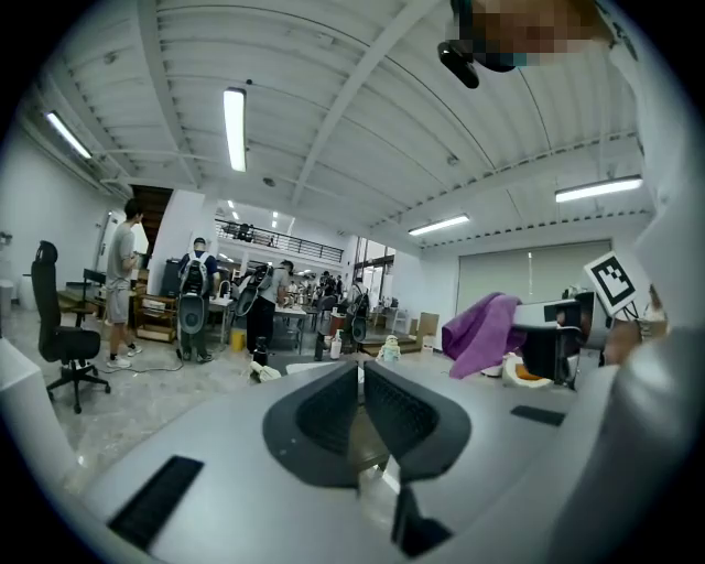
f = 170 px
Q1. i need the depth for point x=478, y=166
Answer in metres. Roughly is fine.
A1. The scene depth at point x=478, y=166 is 1.5 m.

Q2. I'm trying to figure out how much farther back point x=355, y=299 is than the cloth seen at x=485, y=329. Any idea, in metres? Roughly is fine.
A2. Depth-wise, point x=355, y=299 exceeds the cloth seen at x=485, y=329 by 2.9 m.

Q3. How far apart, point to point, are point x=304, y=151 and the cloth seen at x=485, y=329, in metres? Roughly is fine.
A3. The vector from point x=304, y=151 to the cloth seen at x=485, y=329 has a length of 2.5 m.

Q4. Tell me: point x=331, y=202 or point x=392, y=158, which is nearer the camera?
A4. Of point x=331, y=202 and point x=392, y=158, the one in front from the camera's view is point x=392, y=158.

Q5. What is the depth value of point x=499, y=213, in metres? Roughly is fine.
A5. The depth of point x=499, y=213 is 2.3 m.

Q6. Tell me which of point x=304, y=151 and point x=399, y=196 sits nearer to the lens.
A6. Between point x=304, y=151 and point x=399, y=196, the one more in the foreground is point x=304, y=151.

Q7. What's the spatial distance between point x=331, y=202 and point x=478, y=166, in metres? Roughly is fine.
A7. Measured in 3D, the distance from point x=331, y=202 to point x=478, y=166 is 2.5 m.

